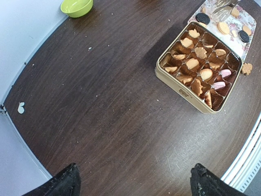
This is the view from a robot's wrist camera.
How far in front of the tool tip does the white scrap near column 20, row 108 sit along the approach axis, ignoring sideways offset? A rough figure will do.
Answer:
24 centimetres
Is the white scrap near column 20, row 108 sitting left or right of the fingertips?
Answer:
left
